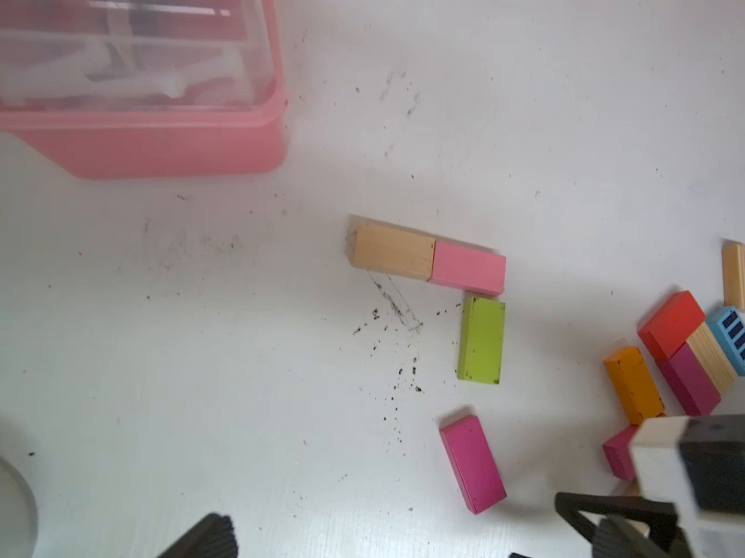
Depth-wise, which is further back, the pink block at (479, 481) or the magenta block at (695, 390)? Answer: The magenta block.
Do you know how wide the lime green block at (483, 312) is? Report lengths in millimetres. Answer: 33 mm.
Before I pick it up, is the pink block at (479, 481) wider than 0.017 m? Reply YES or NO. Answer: YES.
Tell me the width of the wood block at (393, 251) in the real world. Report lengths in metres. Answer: 0.032 m.
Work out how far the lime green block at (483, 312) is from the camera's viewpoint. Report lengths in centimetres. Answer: 28.6 cm.
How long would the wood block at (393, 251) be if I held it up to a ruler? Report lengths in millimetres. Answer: 59 mm.
